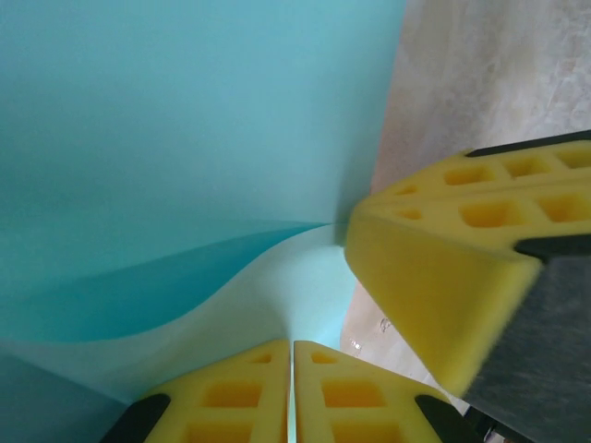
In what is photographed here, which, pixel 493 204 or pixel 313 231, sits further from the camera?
pixel 313 231

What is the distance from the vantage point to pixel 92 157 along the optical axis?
0.05m

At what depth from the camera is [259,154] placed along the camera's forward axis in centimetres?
6.9

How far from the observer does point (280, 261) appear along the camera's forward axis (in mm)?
82

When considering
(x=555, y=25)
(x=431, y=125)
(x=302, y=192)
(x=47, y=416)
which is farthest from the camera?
(x=555, y=25)

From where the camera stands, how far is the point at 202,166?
0.201ft

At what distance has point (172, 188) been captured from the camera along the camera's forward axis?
0.06 meters

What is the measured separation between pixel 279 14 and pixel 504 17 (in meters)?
0.11

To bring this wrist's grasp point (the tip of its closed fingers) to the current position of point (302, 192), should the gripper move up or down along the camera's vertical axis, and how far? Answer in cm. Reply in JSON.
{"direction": "up", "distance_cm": 4.1}

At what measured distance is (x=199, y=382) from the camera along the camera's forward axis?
6.9 centimetres

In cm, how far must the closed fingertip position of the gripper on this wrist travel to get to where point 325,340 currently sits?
1.7

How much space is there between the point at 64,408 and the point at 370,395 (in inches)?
2.09

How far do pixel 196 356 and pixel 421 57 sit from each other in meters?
0.10

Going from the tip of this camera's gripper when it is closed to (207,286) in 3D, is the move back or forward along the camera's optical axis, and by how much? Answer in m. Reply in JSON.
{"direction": "back", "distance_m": 0.024}

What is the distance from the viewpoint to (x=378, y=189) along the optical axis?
104 millimetres

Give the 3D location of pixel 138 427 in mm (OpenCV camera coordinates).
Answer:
(-23, 31, 55)

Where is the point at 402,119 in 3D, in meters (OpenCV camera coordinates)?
(0.031, -0.029, 0.101)

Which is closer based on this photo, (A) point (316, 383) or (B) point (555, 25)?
(A) point (316, 383)

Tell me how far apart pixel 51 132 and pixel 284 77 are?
0.04 metres

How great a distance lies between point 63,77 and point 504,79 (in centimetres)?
16.2

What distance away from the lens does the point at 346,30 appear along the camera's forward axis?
2.96 inches

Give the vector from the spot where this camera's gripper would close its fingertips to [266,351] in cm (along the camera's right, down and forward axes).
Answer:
(-0.6, -0.6, -1.1)

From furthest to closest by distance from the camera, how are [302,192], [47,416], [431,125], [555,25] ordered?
[555,25] > [431,125] > [302,192] > [47,416]

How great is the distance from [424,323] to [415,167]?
6.3cm

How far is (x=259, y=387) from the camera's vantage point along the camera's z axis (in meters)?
0.07

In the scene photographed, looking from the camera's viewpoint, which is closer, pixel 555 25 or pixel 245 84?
pixel 245 84

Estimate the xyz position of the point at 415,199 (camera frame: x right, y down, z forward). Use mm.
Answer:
(26, -5, 76)
